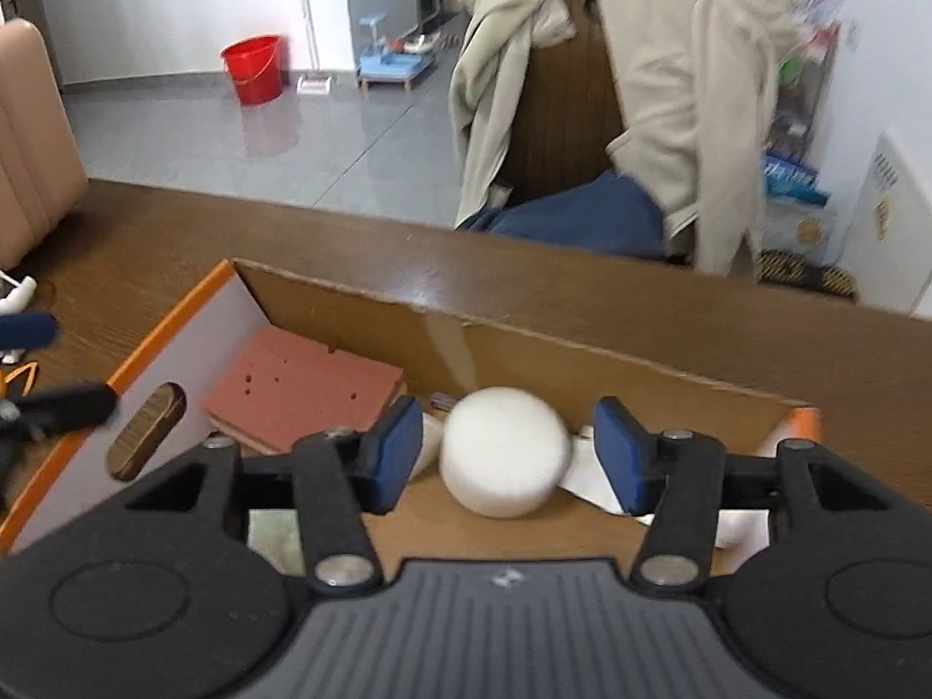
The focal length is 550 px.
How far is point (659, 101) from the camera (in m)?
0.756
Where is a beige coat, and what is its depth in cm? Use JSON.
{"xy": [694, 55], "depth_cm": 71.8}
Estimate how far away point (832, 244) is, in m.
1.224
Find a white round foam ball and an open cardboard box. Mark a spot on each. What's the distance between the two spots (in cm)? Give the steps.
White round foam ball: at (505, 452), depth ≈ 24.2 cm
Open cardboard box: at (434, 315), depth ≈ 26.8 cm
Offset in the image plane ≈ 7.0 cm
Depth offset = 26.8 − 24.2 = 2.6 cm
Distance = √(offset in the image plane² + depth offset²) = √(7.0² + 2.6²) = 7.5 cm
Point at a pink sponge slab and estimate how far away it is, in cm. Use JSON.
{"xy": [301, 385], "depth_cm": 27.3}
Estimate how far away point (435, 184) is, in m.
1.875
